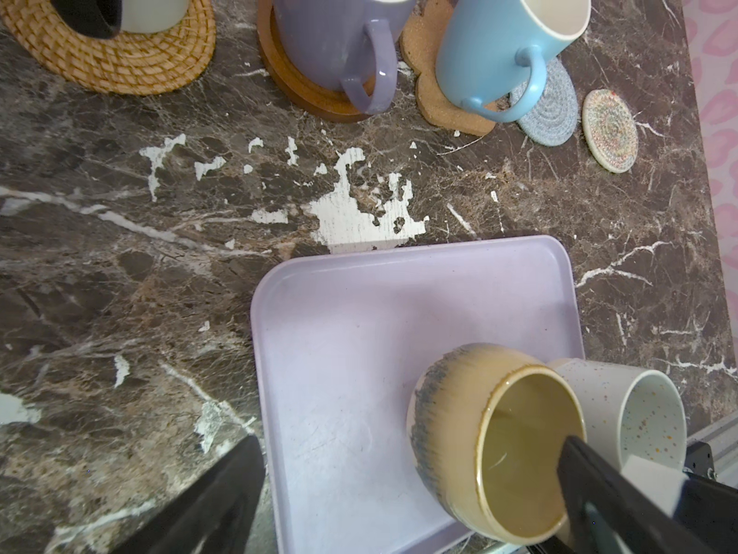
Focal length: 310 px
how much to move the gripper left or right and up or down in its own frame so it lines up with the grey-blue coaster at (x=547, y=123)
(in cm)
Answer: The alignment correction needed for the grey-blue coaster at (x=547, y=123) in gripper coordinates is 16.1 centimeters right and 7.5 centimeters up.
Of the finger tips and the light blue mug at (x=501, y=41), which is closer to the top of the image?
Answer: The light blue mug at (x=501, y=41) is nearer the top of the image than the finger tips.
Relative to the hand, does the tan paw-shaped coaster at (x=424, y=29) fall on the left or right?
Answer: Going by the photo, right.
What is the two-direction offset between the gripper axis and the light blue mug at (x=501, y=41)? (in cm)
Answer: The sideways and vertical offset from the gripper's axis to the light blue mug at (x=501, y=41) is 6.8 centimeters right and 12.8 centimeters up.
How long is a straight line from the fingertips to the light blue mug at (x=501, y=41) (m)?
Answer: Close to 0.246 meters.
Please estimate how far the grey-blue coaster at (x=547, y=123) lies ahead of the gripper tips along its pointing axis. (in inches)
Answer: Approximately 12.6 inches.
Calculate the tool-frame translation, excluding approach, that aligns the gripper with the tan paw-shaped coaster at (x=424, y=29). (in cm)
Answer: The gripper should go 2.0 centimeters right and 15.1 centimeters up.
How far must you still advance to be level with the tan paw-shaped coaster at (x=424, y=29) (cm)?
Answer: It's 29.4 centimeters.
